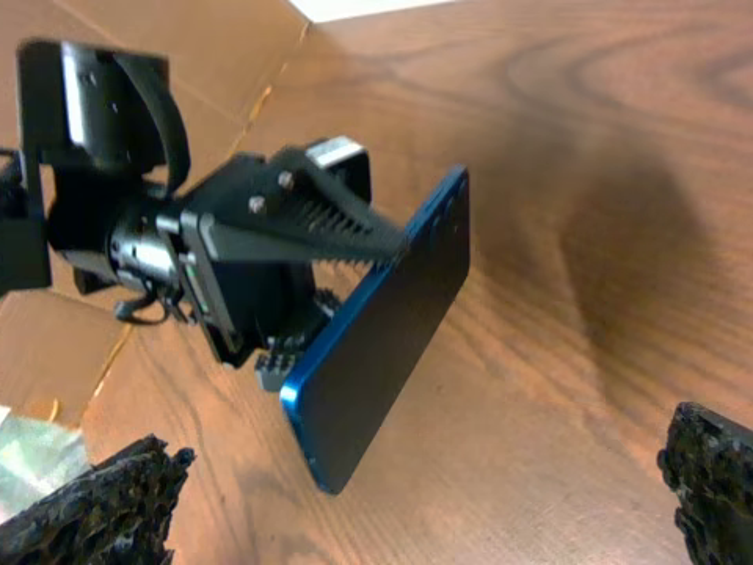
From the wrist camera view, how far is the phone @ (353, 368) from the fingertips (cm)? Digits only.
10.3
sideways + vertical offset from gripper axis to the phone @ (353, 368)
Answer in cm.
1.8 left, 4.1 down
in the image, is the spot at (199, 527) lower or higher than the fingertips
lower
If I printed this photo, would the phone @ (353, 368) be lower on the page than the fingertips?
no
